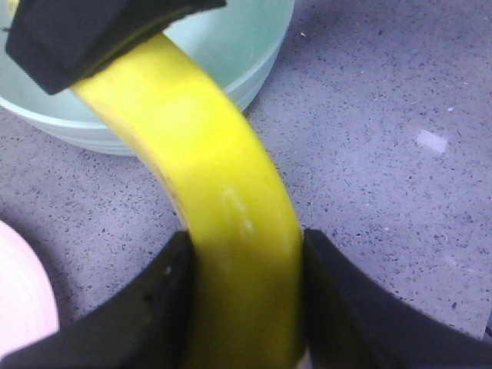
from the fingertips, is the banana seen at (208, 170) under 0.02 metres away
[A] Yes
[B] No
[B]
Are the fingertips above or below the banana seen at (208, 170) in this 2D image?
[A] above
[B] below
[B]
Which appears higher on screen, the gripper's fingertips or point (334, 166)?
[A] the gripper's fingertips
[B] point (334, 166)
[B]
